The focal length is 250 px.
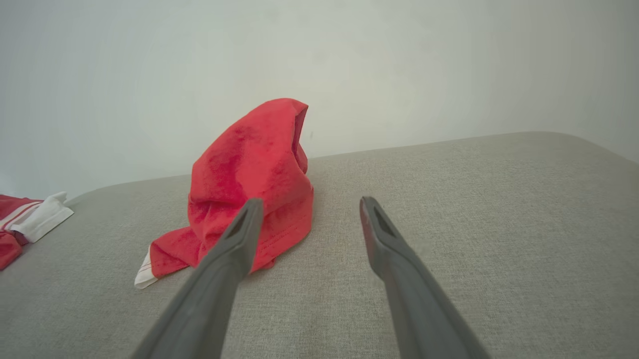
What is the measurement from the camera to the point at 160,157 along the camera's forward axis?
685mm

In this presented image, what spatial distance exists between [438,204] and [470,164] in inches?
4.39

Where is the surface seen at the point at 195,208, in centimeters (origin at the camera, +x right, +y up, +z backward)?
(-11.7, -0.9, -22.6)

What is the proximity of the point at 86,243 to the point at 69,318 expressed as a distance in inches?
5.56

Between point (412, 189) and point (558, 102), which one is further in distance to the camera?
point (558, 102)

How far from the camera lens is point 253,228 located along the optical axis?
9.6cm

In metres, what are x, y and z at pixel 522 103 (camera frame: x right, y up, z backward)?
(0.432, 0.206, -0.510)

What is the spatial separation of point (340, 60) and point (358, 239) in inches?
16.91

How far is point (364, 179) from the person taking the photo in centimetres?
34.1

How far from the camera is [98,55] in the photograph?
0.561 m

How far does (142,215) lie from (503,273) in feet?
1.494

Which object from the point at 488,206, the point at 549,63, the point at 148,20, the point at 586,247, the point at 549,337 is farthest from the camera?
the point at 148,20

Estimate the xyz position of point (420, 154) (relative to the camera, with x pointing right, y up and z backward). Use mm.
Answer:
(156, 70, -385)

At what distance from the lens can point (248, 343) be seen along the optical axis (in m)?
0.179

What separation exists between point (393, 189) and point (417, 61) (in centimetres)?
35.0

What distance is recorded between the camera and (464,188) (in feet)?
0.928

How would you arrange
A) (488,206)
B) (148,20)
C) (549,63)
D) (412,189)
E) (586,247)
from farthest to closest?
(148,20), (549,63), (412,189), (488,206), (586,247)

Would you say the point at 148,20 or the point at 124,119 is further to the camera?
the point at 124,119

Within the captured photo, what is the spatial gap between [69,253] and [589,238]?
23.04 inches

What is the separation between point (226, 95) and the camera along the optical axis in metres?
0.577

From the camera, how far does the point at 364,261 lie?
220mm

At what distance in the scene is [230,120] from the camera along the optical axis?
0.604 metres
